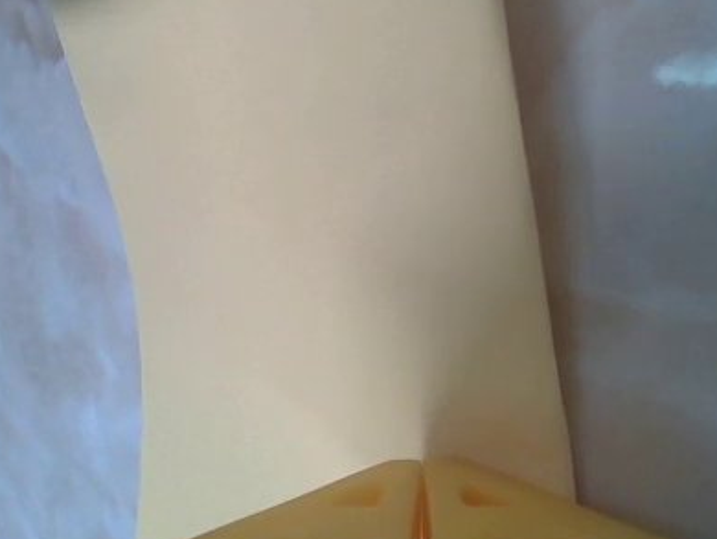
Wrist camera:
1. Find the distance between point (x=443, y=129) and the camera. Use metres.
0.077 m
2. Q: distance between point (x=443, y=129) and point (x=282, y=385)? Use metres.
0.052 m
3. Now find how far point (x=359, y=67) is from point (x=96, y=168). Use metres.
0.078 m
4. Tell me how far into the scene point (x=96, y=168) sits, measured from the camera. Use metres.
0.142 m
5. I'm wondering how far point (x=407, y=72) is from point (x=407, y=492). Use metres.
0.046 m
